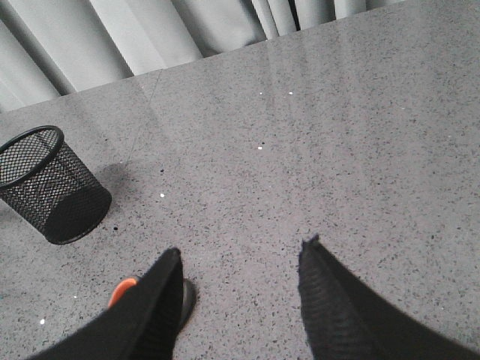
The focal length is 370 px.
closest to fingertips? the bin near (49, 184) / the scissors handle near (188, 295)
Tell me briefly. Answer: Looks like the scissors handle.
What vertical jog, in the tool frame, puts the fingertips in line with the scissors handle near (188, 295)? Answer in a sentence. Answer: It's 0.128 m down.
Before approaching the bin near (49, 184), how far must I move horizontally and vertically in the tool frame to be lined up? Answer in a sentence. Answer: Go 0.181 m left and 0.063 m down.
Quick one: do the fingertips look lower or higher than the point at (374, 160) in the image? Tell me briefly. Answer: In the image, the fingertips appear lower than the point at (374, 160).
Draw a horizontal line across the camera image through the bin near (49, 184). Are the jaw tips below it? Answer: Yes.
